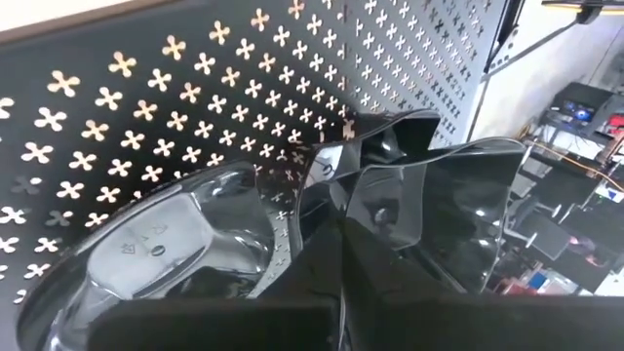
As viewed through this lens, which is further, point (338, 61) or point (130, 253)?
point (338, 61)

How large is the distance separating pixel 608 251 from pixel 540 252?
0.621 m

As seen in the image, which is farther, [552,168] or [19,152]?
[552,168]

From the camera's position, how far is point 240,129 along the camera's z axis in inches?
5.23

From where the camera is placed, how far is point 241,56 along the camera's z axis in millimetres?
117

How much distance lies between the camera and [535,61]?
117.19 inches

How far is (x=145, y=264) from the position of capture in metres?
0.130

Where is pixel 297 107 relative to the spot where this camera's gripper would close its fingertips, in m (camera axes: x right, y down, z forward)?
(-0.016, -0.051, 0.038)

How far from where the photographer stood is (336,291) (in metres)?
0.060

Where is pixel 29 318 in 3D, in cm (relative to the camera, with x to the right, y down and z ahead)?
(-9.5, 4.8, 10.6)

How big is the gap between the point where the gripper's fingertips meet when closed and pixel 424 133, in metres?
0.091

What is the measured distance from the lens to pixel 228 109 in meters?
0.125

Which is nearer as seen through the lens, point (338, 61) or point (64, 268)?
point (64, 268)

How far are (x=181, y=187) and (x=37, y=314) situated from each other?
63 mm

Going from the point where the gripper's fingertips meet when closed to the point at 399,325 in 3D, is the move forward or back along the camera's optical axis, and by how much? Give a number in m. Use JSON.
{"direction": "back", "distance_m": 0.055}

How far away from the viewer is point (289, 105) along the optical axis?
0.470 ft

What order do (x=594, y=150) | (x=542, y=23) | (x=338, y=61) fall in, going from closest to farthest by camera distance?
1. (x=338, y=61)
2. (x=542, y=23)
3. (x=594, y=150)

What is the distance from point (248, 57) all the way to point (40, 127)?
0.225 ft

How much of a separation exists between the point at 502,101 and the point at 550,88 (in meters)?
1.247

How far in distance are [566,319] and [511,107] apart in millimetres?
3847

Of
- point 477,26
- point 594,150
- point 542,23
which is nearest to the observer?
point 477,26

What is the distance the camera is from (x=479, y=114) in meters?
2.798

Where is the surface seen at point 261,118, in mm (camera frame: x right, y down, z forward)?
(-21, -25, 137)

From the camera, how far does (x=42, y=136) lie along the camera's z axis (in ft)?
0.300

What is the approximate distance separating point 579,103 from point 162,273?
5.234 meters

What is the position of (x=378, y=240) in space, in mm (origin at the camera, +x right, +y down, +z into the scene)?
(19, 17, 86)

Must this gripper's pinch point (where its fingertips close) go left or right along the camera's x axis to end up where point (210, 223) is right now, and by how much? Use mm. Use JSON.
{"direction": "left", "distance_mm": 52}
